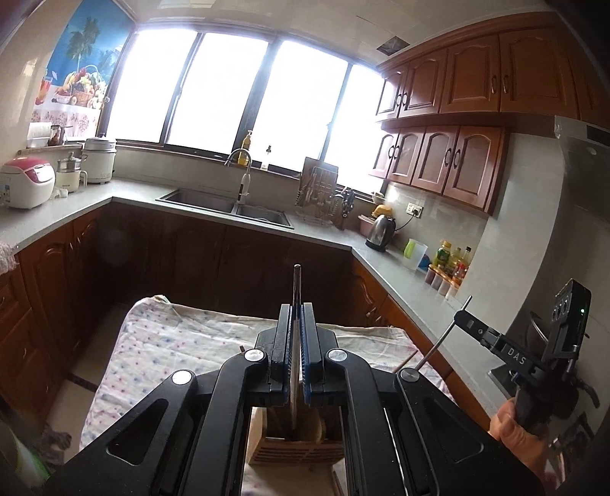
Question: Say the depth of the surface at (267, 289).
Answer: 136.4 cm

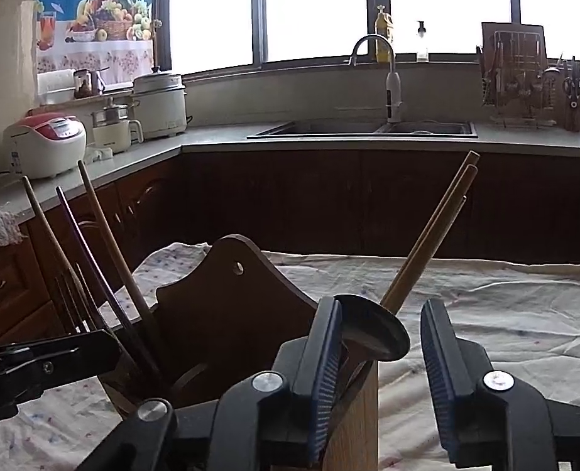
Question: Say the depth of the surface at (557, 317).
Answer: 34.3 cm

